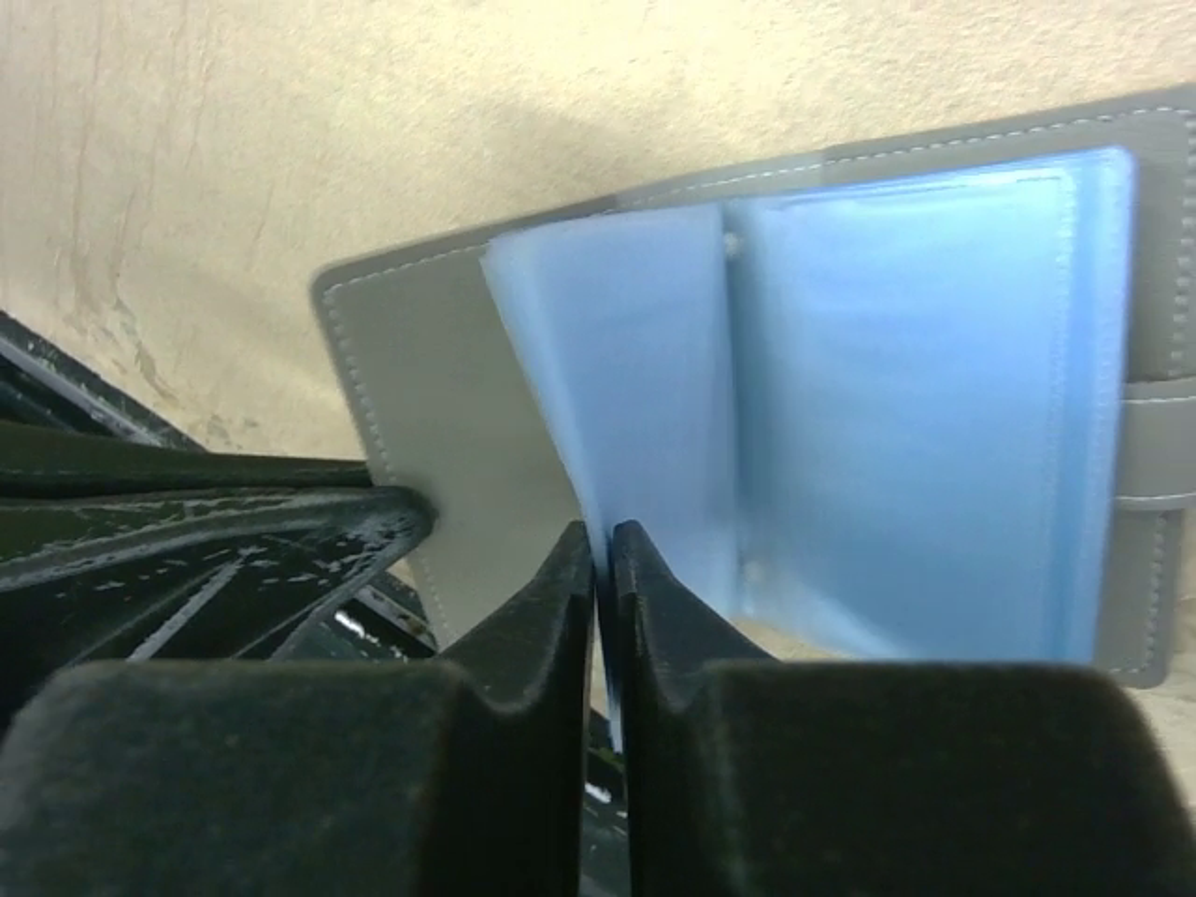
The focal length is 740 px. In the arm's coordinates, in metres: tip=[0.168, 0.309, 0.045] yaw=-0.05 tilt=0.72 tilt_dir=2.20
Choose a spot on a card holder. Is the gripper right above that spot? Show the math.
Card holder: at (402, 382)
Going straight down, the gripper lands at: (674, 480)
Offset right in the picture ≈ -0.031 m
Offset up in the picture ≈ 0.034 m
Picture right, in the arm's axes = (cos(yaw), sin(yaw)) = (cos(-0.05), sin(-0.05)) = (0.999, -0.050)
Picture up, in the arm's axes = (-sin(yaw), cos(yaw)) = (0.050, 0.999)
Move = offset right * picture right + offset up * picture up = -0.031 * (0.999, -0.050) + 0.034 * (0.050, 0.999) = (-0.029, 0.036) m
Target = tip + move = (0.168, 0.309) + (-0.029, 0.036) = (0.139, 0.345) m
Length of the move = sqrt((-0.029)^2 + 0.036^2) = 0.046 m
Lined up (within 0.02 m)? 0.046 >= 0.02, so no
